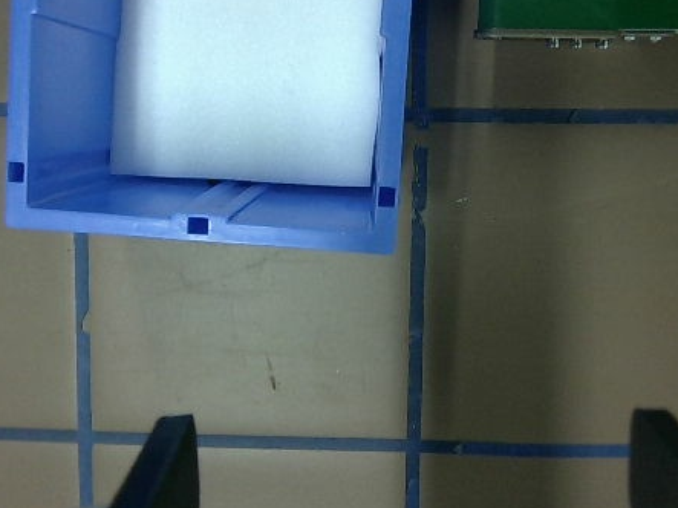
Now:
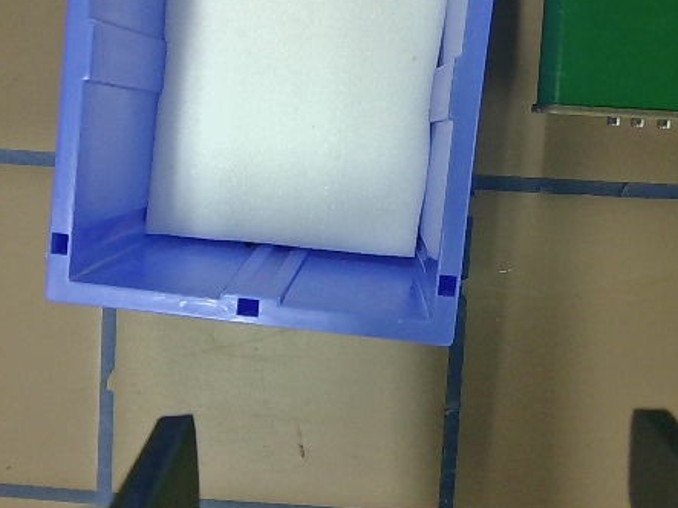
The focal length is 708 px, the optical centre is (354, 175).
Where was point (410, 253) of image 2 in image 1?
[366, 183]
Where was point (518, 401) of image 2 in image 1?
[479, 327]
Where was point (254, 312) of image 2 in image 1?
[204, 230]
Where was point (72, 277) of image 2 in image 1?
[30, 204]
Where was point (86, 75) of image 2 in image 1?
[34, 9]
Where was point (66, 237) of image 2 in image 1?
[22, 166]
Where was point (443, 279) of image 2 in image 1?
[382, 190]
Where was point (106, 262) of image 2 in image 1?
[67, 194]
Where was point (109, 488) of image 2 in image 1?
[89, 427]
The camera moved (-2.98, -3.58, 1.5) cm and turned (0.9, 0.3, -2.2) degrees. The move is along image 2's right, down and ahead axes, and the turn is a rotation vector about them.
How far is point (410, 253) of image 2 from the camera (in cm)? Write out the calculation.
Match in image 1: (366, 183)
Lens distortion: small
Corrected for the turn = (366, 183) rotated by (-0.9, -0.3, 2.2) degrees = (362, 195)
Parallax in y = 195 − 253 = -58 px
Pixels from centre = 195 − 175 = 20 px
Depth = (focal length × move down − pixels from centre × move ahead) ÷ parallax = (708 × (-3.58) − 20 × 1.5) ÷ (-58) = (-2534.64 − 30) ÷ (-58) = -2564.64 ÷ (-58) = 44.2 cm
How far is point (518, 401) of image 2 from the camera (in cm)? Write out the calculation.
Match in image 1: (479, 327)
Lens distortion: small
Corrected for the turn = (479, 327) rotated by (-0.9, -0.3, 2.2) degrees = (469, 343)
Parallax in y = 343 − 401 = -58 px
Pixels from centre = 343 − 175 = 168 px
Depth = (focal length × move down − pixels from centre × move ahead) ÷ parallax = (708 × (-3.58) − 168 × 1.5) ÷ (-58) = (-2534.64 − 252) ÷ (-58) = -2786.64 ÷ (-58) = 48.0 cm
